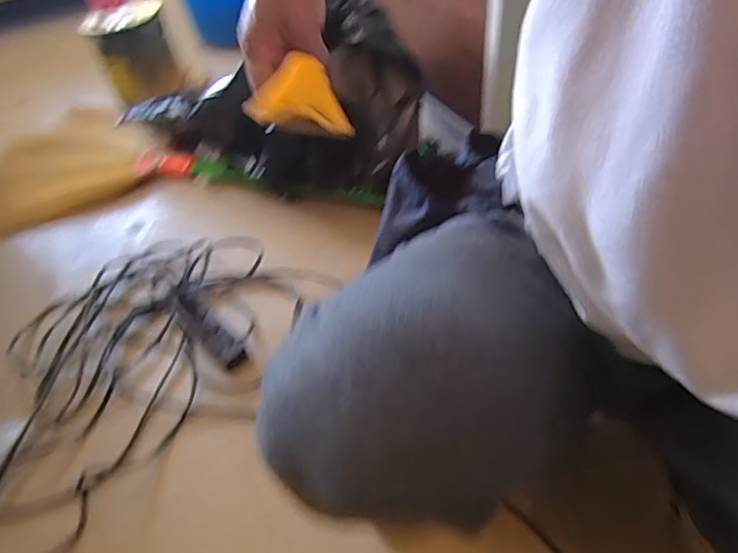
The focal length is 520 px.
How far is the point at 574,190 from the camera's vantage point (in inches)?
9.40

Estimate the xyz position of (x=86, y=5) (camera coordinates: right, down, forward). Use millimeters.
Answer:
(-758, -727, 1387)

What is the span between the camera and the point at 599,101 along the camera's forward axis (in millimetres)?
200

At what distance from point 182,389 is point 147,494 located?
126 mm

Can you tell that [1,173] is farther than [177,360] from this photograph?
Yes

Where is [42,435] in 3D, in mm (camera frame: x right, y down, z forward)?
(-388, 190, 614)

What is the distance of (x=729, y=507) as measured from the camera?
1.073ft

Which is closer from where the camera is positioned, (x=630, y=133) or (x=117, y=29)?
(x=630, y=133)

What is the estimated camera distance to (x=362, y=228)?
0.839m

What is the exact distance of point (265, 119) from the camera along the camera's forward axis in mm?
334

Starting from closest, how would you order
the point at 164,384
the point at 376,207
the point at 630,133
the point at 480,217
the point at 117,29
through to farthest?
the point at 630,133
the point at 480,217
the point at 164,384
the point at 376,207
the point at 117,29

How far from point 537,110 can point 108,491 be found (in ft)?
1.884

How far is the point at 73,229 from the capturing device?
2.950ft

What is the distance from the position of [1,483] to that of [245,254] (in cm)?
40.6

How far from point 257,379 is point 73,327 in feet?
0.981

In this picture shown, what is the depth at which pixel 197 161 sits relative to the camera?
37.22 inches

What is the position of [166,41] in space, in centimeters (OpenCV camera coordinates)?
(-41.7, -48.4, 106.4)

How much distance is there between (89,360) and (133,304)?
96 mm

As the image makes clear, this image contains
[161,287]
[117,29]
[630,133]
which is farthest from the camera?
[117,29]

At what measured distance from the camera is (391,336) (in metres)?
0.256

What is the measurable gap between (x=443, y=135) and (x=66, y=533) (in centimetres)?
72.5

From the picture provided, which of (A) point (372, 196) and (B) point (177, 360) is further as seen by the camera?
(A) point (372, 196)

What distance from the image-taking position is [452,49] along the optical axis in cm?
77.4
